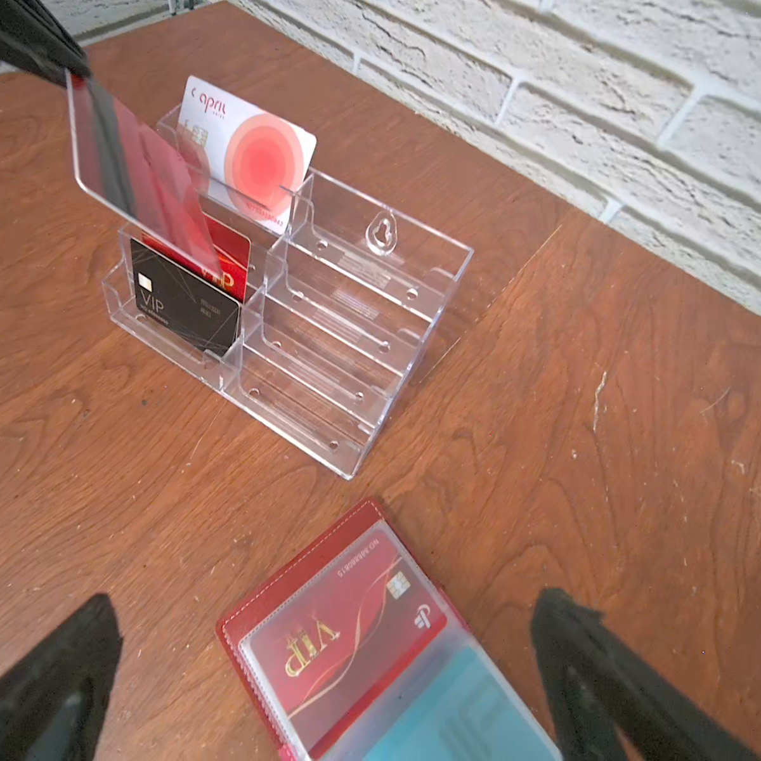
left-right and up-down from the gripper axis to the dark red credit card at pixel (347,633): Right by 14 millimetres / down by 117 millimetres
fingers to the black card at pixel (182,303) forward along the approach axis: 206 millimetres
required lateral move for the dark red card holder at pixel (262,593): Left
end effector to the dark red credit card at pixel (347,633) axial: 73 millimetres
